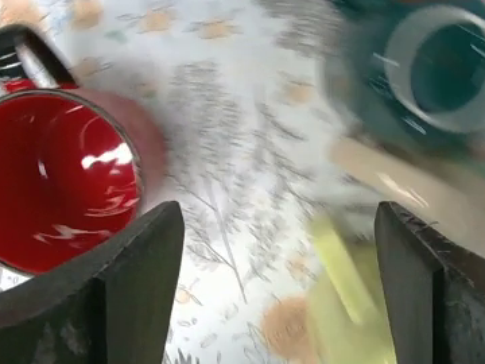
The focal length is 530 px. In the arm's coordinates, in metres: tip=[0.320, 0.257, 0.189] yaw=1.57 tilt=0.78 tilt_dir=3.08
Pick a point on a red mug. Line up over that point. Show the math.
Red mug: at (53, 169)
Spot straight below the gripper: (264, 152)
Error right in the image ≈ -0.126 m
Error up in the image ≈ -0.007 m
Image right, in the arm's axes = (cos(yaw), sin(yaw)) = (cos(1.57), sin(1.57)) = (0.001, 1.000)
Image up, in the arm's axes = (-sin(yaw), cos(yaw)) = (-1.000, 0.001)
Move = error right × image right + error up × image up = -0.126 × (0.001, 1.000) + (-0.007) × (-1.000, 0.001) = (0.007, -0.126) m
New position = tip + move = (0.320, 0.257) + (0.007, -0.126) = (0.327, 0.131) m
Length of the move = √(0.007² + (-0.126)²) = 0.126 m
Already lined up (within 0.02 m)? 0.126 ≥ 0.02, so no
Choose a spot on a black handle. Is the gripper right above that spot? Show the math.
Black handle: at (14, 35)
Spot straight below the gripper: (264, 152)
Error right in the image ≈ -0.116 m
Error up in the image ≈ 0.064 m
Image right, in the arm's axes = (cos(yaw), sin(yaw)) = (cos(1.57), sin(1.57)) = (0.001, 1.000)
Image up, in the arm's axes = (-sin(yaw), cos(yaw)) = (-1.000, 0.001)
Move = error right × image right + error up × image up = -0.116 × (0.001, 1.000) + 0.064 × (-1.000, 0.001) = (-0.064, -0.116) m
New position = tip + move = (0.320, 0.257) + (-0.064, -0.116) = (0.256, 0.141) m
Length of the move = √((-0.064)² + (-0.116)²) = 0.132 m
Lined up (within 0.02 m)? 0.132 ≥ 0.02, so no
